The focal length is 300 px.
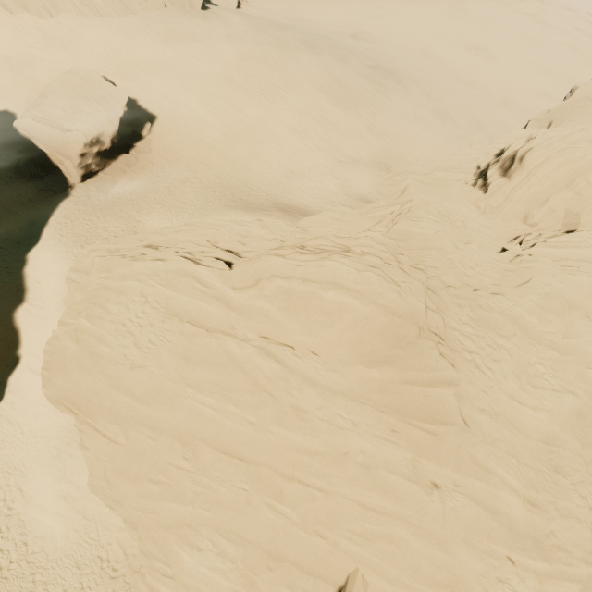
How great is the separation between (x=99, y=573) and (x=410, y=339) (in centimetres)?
2213

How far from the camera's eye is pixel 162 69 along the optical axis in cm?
3497

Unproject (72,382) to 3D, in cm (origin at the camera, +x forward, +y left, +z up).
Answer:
(1302, 982, -380)

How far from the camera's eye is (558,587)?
10.3 metres

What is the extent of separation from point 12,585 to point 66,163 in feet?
102

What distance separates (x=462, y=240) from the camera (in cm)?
1762

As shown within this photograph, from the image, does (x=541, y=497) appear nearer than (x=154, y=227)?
Yes

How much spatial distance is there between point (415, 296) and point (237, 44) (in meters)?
45.2

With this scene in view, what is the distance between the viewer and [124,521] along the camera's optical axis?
719 inches

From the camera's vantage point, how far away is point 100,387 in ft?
42.1

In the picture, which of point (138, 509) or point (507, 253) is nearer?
point (138, 509)

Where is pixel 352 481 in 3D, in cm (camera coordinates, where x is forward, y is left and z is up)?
(1112, -214, -697)

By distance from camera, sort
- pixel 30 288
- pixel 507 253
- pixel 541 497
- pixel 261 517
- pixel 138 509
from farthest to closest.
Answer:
1. pixel 30 288
2. pixel 507 253
3. pixel 138 509
4. pixel 261 517
5. pixel 541 497

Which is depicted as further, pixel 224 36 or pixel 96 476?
pixel 224 36

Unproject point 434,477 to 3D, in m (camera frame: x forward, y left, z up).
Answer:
(10.59, -4.95, -6.50)

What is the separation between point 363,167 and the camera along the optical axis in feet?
124

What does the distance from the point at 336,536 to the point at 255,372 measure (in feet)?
22.8

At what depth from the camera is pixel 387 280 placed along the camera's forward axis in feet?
37.4

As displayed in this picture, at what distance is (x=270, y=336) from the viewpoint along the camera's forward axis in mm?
13562

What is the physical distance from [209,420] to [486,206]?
24.8 meters

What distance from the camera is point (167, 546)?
14.8m

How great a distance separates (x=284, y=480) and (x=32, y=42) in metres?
52.1

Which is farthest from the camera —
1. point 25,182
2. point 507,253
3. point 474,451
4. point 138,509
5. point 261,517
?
point 25,182
